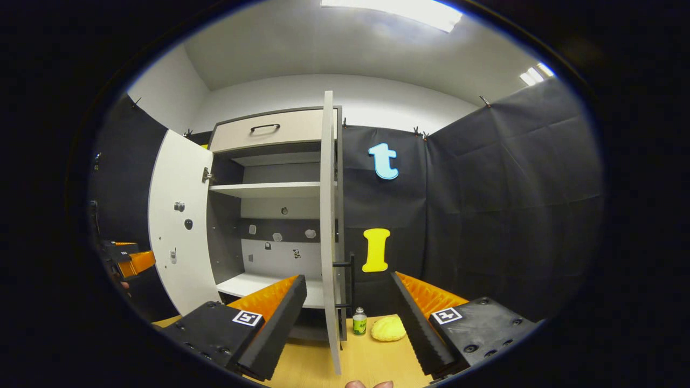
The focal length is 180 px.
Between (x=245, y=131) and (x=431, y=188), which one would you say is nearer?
(x=245, y=131)

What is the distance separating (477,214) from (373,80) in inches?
77.15

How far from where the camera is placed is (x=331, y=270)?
0.212m

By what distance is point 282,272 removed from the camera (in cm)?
64.5

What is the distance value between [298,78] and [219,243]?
2.040 m

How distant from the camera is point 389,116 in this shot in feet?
4.610

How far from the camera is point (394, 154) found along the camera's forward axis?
101.8 centimetres

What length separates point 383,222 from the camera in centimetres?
94.1

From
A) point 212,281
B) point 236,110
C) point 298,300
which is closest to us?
point 298,300

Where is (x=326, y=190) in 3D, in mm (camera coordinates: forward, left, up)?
(228, 26, 11)

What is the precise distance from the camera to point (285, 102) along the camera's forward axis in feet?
4.592

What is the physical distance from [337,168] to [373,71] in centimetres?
207.4

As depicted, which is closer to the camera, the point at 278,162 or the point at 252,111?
the point at 278,162

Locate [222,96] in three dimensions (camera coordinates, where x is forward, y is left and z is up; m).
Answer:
(1.240, 1.409, 1.309)

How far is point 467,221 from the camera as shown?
2.340ft

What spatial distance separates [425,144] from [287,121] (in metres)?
0.954

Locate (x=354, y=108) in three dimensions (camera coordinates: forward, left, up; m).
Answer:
(1.436, -0.084, 0.971)

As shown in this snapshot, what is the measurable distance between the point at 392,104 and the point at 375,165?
3.398ft

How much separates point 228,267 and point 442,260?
1.053 meters

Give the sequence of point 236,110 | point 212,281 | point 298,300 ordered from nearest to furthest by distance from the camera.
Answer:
point 298,300 < point 212,281 < point 236,110

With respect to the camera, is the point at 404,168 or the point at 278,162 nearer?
the point at 278,162

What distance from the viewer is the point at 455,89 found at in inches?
63.37

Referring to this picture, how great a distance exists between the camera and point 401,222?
953 mm
